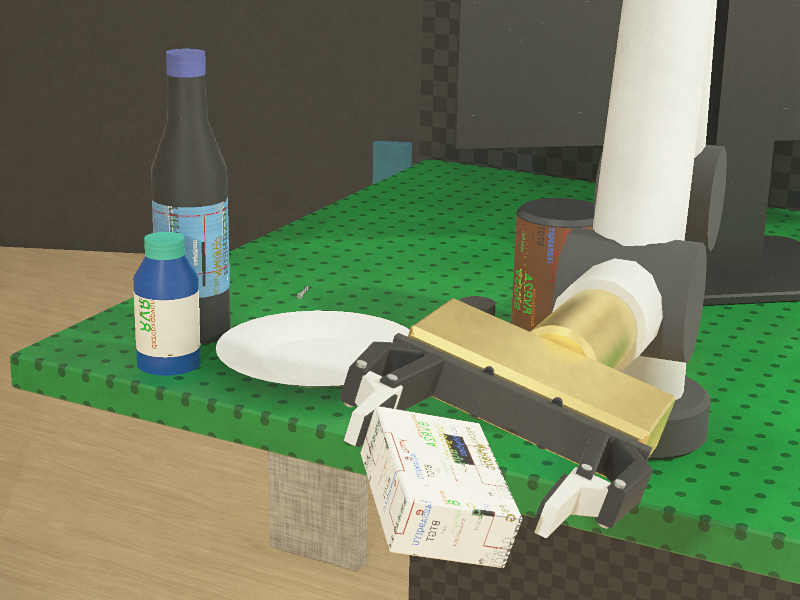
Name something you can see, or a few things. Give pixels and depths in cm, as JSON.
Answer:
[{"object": "plate", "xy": [303, 346], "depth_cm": 116.4}, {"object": "box", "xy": [439, 488], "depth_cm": 54.3}]

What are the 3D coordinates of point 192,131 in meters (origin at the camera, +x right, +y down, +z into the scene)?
(-0.161, -0.131, 1.128)

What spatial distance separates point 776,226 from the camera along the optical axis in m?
1.526

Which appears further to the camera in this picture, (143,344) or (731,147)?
(731,147)

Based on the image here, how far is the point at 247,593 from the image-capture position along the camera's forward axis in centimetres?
256.5

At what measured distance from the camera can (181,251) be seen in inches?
43.24

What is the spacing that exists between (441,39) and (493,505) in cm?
123.8

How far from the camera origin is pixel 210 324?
117.3 cm

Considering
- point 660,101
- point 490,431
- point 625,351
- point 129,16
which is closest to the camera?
point 625,351

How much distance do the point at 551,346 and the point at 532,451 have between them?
1.030 feet

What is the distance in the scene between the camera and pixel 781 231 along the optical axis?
150.9 centimetres

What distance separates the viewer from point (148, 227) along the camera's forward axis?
4.362 meters

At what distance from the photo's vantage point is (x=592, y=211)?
1.164 meters

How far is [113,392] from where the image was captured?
3.640 ft

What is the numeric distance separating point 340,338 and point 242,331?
7.9cm

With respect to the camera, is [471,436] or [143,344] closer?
[471,436]

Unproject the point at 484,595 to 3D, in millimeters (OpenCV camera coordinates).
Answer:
(112, 390, 1925)

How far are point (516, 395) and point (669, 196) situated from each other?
0.755ft
